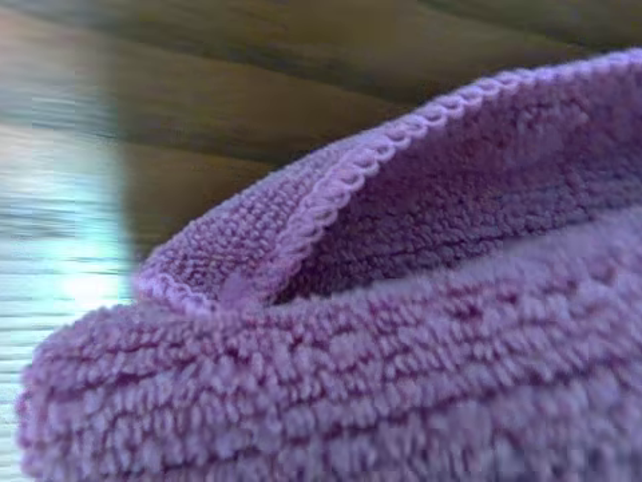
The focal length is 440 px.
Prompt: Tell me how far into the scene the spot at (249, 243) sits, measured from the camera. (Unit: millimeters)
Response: Around 85 mm.

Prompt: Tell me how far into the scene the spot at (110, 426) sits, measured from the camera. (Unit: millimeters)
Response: Around 59 mm.

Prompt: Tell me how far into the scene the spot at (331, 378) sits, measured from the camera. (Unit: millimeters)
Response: Around 57 mm.

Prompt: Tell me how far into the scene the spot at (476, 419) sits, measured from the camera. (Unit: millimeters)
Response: Around 53 mm.

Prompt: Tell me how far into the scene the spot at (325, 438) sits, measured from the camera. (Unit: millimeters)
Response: Around 56 mm.

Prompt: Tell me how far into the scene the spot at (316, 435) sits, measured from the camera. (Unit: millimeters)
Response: Around 56 mm.

